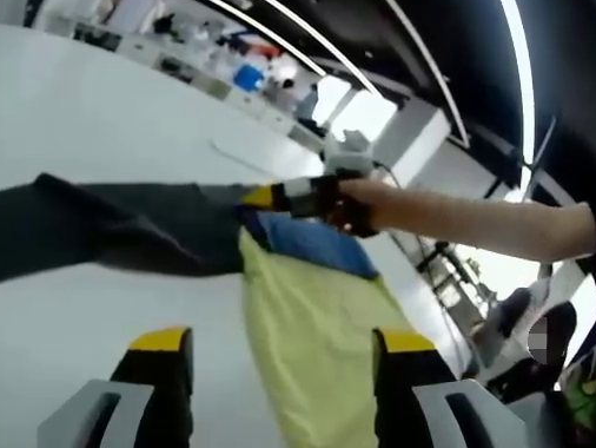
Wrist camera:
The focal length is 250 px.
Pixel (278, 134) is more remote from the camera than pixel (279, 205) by 74.1 cm.
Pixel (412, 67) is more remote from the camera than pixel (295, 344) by 296.2 cm.
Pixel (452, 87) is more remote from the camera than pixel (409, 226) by 254.9 cm.
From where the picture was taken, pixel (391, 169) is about 409.5 cm away.
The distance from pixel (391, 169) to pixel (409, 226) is 418.4 cm.
